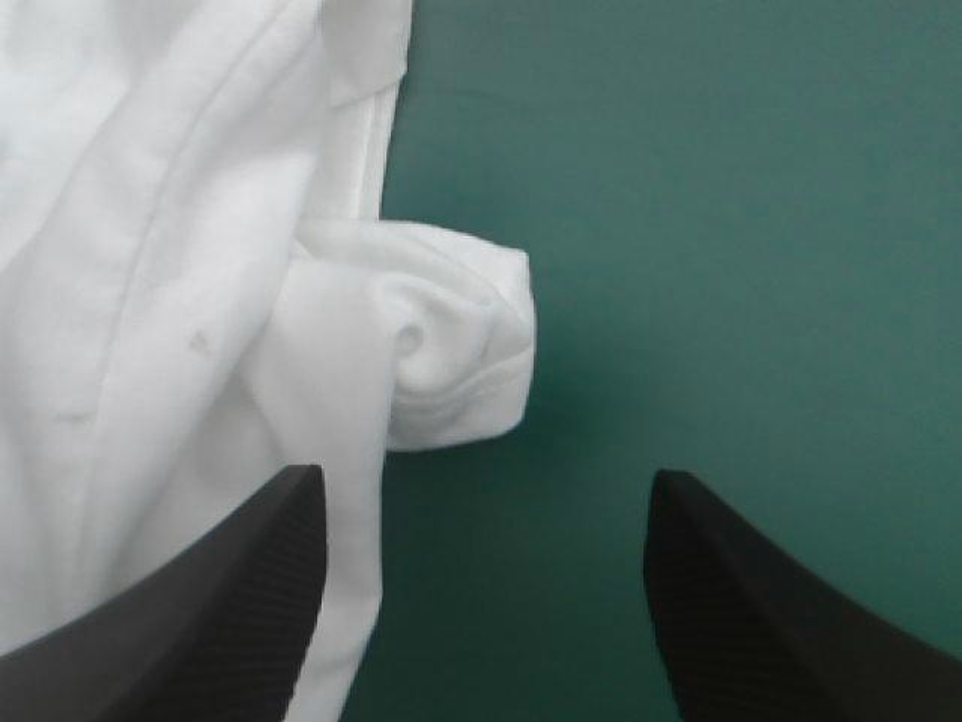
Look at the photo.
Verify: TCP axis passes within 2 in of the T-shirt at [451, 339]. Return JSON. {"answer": true}
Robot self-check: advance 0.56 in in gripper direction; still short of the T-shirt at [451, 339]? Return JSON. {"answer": true}
